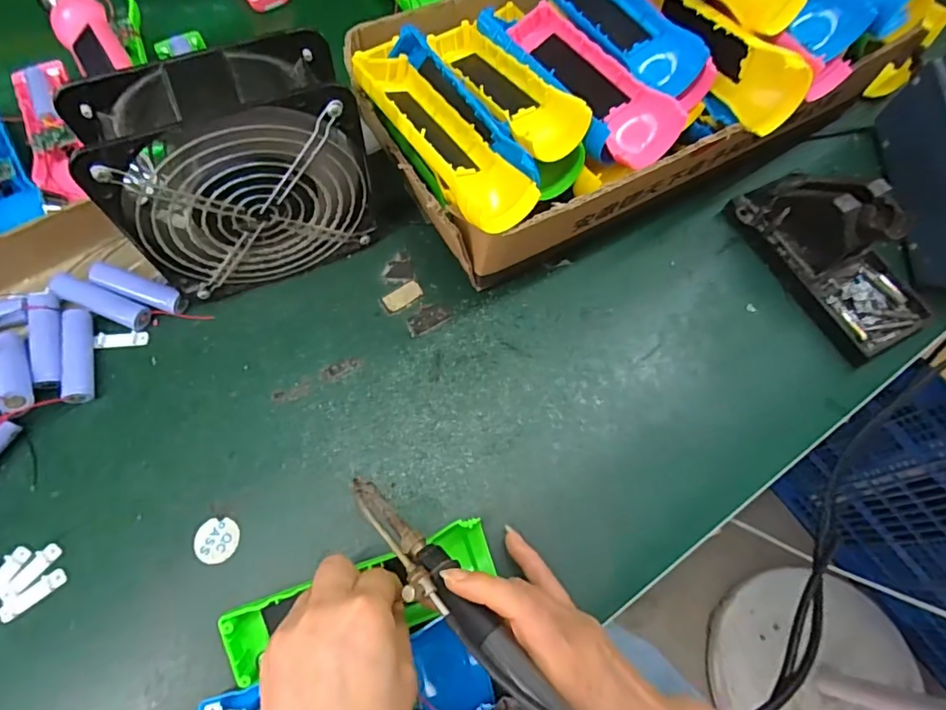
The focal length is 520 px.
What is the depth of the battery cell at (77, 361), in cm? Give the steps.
Edges: (78, 307), (77, 403)
True size ≈ 6.7 cm
Apparent size = √((78 − 77)² + (403 − 307)²) = 96 px
Depth = focal length × true size / apparent size = 520 × 6.7 / 96 = 36.3 cm
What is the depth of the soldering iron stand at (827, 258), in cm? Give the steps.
Edges: (783, 177), (916, 333)
True size ≈ 15.4 cm
Apparent size = √((916 − 783)² + (333 − 177)²) = 205 px
Depth = focal length × true size / apparent size = 520 × 15.4 / 205 = 39.1 cm
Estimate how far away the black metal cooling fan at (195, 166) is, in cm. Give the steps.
Edges: (75, 182), (357, 116)
True size ≈ 18.9 cm
Apparent size = √((357 − 75)² + (182 − 116)²) = 290 px
Depth = focal length × true size / apparent size = 520 × 18.9 / 290 = 33.9 cm
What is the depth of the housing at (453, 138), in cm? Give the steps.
Edges: (356, 51), (519, 224)
True size ≈ 15.4 cm
Apparent size = √((519 − 356)² + (224 − 51)²) = 238 px
Depth = focal length × true size / apparent size = 520 × 15.4 / 238 = 33.6 cm
